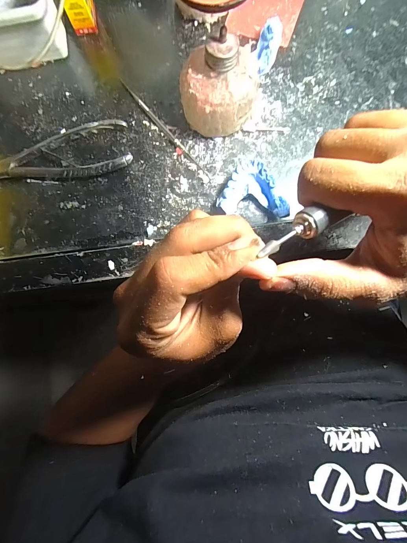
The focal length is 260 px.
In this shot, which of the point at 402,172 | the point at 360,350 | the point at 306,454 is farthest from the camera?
the point at 360,350

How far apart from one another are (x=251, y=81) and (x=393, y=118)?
144 millimetres

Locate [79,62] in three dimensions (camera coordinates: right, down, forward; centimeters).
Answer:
(-14.6, -24.6, 30.5)

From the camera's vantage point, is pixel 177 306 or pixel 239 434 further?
pixel 239 434

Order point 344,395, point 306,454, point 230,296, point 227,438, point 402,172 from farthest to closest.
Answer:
point 344,395 → point 227,438 → point 306,454 → point 230,296 → point 402,172

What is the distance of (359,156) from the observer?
13.7 cm

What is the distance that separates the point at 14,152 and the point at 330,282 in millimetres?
342

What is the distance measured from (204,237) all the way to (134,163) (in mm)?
196

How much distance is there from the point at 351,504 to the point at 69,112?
0.429 m

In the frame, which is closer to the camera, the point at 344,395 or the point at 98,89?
the point at 344,395

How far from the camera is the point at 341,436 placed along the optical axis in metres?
0.187

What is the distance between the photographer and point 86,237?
0.276 meters

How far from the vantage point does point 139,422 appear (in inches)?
11.24

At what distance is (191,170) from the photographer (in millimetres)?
278

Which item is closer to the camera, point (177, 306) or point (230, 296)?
point (177, 306)

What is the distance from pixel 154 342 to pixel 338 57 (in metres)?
0.359

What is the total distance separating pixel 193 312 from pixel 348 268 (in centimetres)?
9.1

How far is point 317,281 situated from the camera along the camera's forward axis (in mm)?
134

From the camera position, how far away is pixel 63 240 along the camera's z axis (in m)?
0.276

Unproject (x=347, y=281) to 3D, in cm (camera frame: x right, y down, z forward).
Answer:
(7.7, 0.6, 13.8)

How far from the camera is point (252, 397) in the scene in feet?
0.740

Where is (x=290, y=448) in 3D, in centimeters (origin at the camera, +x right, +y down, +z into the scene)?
(6.1, 12.4, 18.1)

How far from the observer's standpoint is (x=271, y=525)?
15.2 cm
